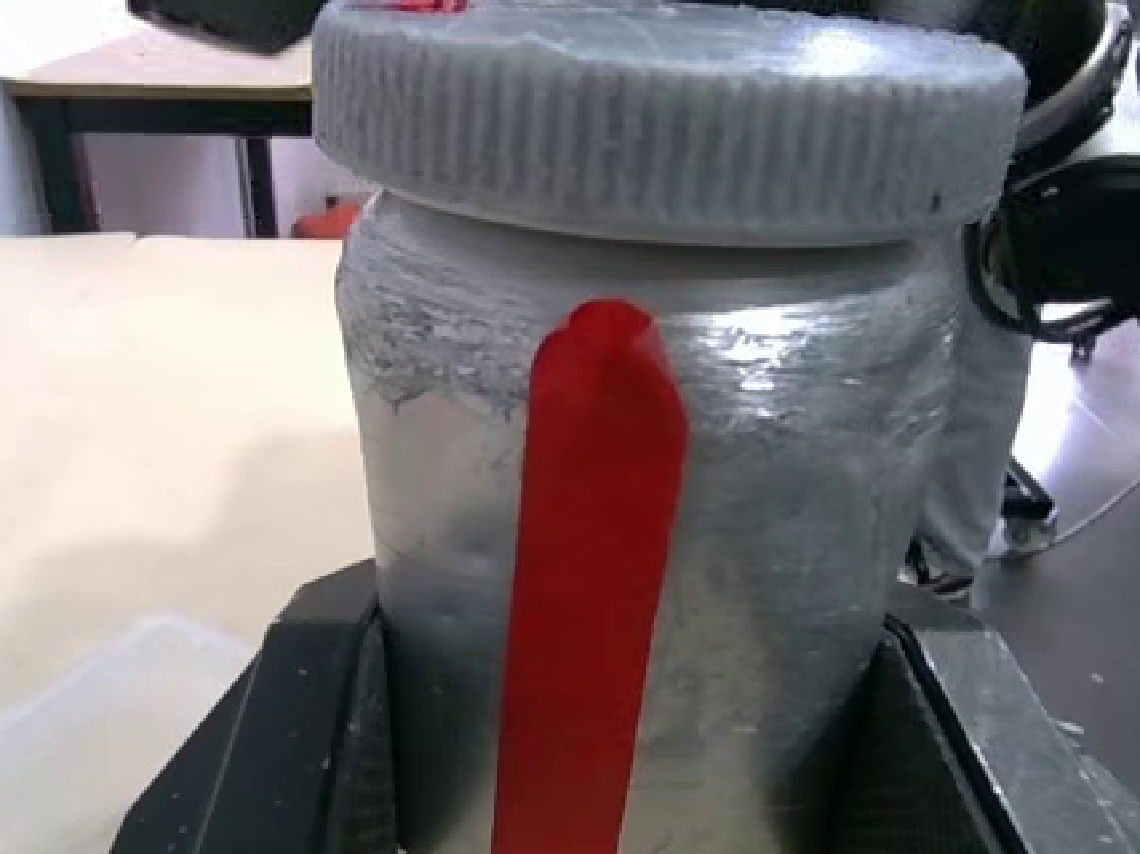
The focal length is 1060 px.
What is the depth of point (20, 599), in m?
0.355
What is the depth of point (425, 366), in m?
0.067
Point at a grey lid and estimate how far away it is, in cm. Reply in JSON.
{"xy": [567, 110], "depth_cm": 5.8}
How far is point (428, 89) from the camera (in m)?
0.061
